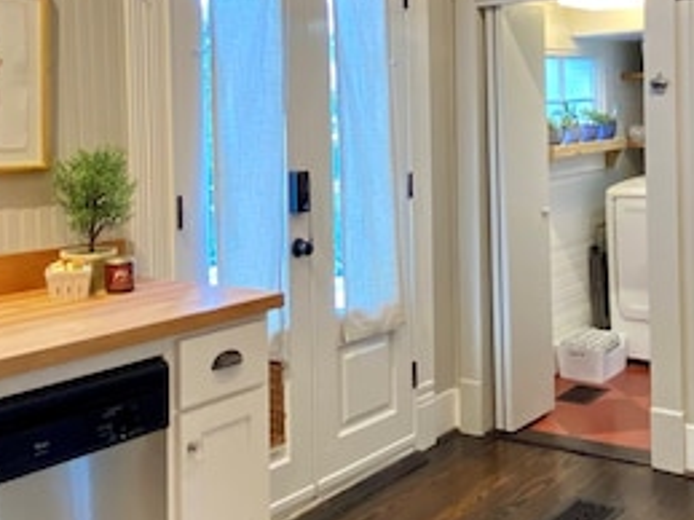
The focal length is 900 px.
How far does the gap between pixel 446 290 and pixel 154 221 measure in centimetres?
167

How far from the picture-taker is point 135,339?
2.20m

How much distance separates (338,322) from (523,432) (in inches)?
47.0

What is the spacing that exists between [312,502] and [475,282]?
48.5 inches

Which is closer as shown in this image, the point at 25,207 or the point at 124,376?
the point at 124,376

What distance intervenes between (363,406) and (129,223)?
137 centimetres

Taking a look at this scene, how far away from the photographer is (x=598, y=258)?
5.59 metres

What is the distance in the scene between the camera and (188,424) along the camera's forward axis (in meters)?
2.35

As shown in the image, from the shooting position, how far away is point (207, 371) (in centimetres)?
239

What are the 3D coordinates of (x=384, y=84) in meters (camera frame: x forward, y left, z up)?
(3.76, -0.16, 0.74)

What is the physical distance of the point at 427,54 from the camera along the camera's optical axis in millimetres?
3927

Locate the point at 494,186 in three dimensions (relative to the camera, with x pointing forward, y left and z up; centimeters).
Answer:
(412, -69, 35)

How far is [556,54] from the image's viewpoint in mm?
5194

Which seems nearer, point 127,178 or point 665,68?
point 127,178

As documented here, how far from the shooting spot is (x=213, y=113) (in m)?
3.09

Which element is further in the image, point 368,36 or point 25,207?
point 368,36

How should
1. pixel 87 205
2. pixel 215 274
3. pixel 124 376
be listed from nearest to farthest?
pixel 124 376 < pixel 87 205 < pixel 215 274

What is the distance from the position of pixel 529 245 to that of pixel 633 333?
1393mm

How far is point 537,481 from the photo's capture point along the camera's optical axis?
3.68m

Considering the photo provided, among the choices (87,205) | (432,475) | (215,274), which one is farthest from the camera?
(432,475)

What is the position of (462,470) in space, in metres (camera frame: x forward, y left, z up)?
(3.86, -0.50, -0.87)

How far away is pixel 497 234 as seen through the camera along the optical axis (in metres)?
4.15

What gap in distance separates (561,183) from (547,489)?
2.16 metres
